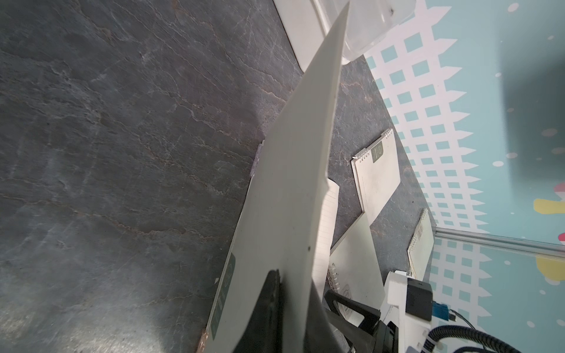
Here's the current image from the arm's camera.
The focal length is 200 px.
distance from camera to the spot at pixel <235, 131> = 23.9 centimetres
farther from viewpoint the spot at pixel <511, 158> vs the spot at pixel <234, 79> = the spot at pixel <511, 158>
distance camera to the spot at pixel <229, 185> = 23.1 centimetres
